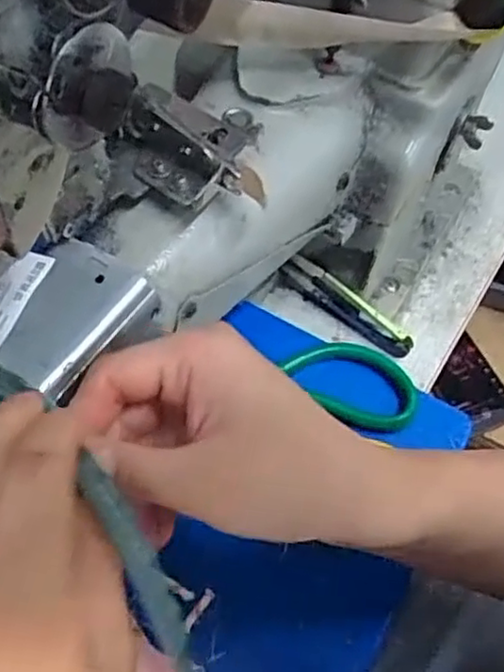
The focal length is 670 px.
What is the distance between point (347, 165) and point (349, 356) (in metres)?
0.129

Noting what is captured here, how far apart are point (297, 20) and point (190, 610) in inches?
12.53

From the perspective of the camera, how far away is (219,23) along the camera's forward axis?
335 mm

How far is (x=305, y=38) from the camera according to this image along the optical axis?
13.30 inches

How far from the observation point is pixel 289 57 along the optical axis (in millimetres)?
363

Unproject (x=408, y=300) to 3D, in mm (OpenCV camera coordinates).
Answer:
(118, -27, 506)

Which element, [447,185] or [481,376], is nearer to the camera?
[447,185]

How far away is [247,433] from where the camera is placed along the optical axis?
0.243m

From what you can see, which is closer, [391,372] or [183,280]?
[183,280]

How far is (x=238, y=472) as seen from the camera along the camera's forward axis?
235 mm

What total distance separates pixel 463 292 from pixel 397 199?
0.148 metres

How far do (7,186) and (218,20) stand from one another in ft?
0.657

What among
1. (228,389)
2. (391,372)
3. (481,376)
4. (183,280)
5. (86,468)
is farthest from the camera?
(481,376)

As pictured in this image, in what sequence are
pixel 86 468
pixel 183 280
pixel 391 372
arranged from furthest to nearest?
pixel 391 372 → pixel 183 280 → pixel 86 468

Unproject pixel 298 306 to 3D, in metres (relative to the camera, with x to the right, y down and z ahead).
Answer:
(0.035, -0.022, 0.503)

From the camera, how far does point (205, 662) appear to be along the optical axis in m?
0.368

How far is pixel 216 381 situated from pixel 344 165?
18.8 centimetres

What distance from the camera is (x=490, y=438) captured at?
0.732 meters

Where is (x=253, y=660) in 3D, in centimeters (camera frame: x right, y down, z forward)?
(0.1, 17.9, 37.1)

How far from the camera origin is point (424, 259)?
0.526 meters

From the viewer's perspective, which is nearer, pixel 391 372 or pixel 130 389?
pixel 130 389

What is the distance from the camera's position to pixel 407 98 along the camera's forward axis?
37.2 centimetres

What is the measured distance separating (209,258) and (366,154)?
12.4cm
